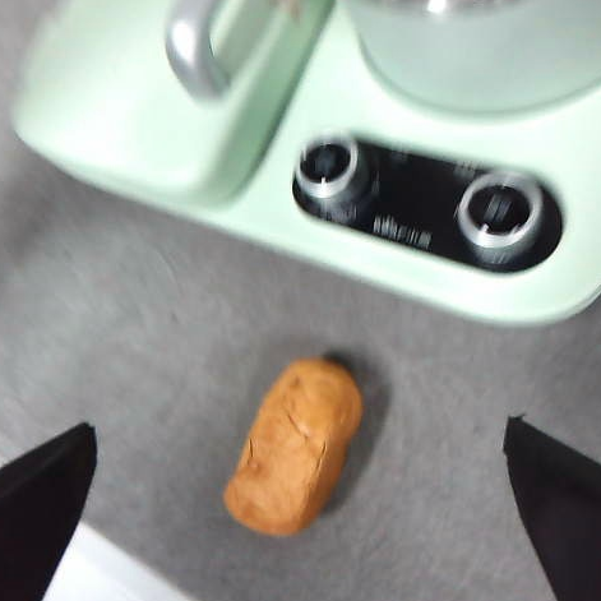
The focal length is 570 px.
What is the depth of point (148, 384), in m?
0.38
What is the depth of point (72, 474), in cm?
11.1
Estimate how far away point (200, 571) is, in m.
0.33
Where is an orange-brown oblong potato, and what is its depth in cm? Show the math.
Pixel: (308, 419)
Endpoints: (261, 533), (330, 362)
Apparent size = sqrt((330 - 261)^2 + (533 - 362)^2) = 184 px
Actual size ≈ 9.1 cm
Distance from the camera = focal length * actual size / apparent size = 570 * 9.1 / 184 = 28.2 cm
